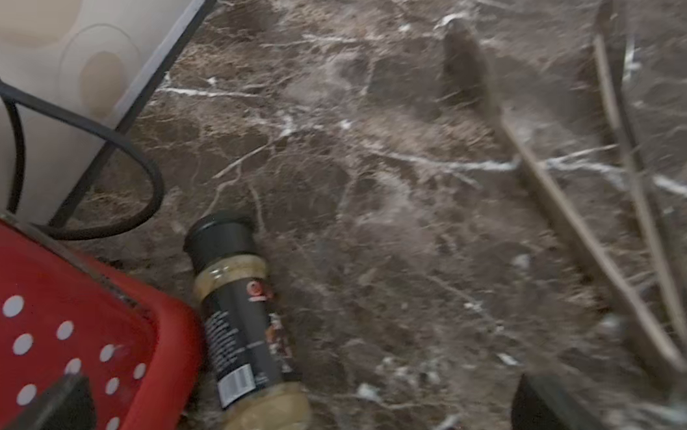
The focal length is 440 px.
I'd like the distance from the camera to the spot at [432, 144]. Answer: 11.6 inches.
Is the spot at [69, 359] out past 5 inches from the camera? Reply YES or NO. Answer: YES.
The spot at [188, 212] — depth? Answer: 11.4 inches.
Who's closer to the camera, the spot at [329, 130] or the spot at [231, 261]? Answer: The spot at [231, 261].
